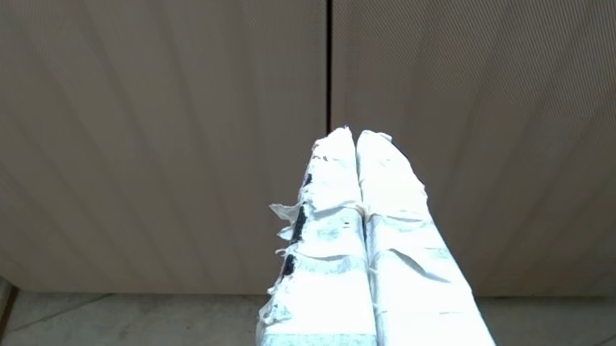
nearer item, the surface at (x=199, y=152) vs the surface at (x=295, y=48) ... surface at (x=295, y=48)
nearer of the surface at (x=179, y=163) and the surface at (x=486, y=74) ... surface at (x=486, y=74)
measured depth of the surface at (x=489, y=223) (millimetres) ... 516
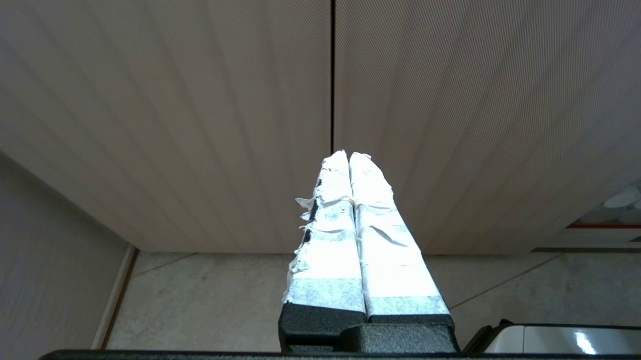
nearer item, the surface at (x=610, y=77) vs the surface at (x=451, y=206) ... surface at (x=610, y=77)
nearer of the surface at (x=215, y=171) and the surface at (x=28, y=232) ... surface at (x=215, y=171)
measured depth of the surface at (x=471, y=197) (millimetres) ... 482
